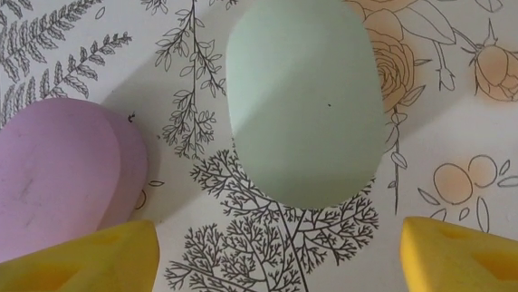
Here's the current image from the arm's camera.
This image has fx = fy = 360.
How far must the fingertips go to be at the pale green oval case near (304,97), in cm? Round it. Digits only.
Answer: 4
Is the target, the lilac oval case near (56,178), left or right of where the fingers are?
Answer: left
